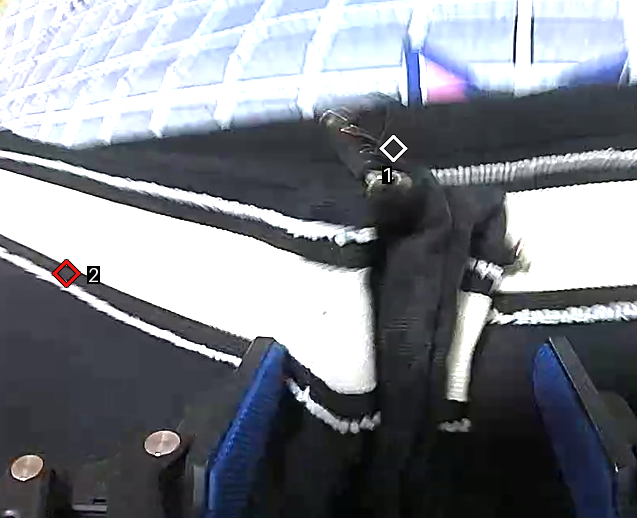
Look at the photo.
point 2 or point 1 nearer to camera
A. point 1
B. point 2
A.
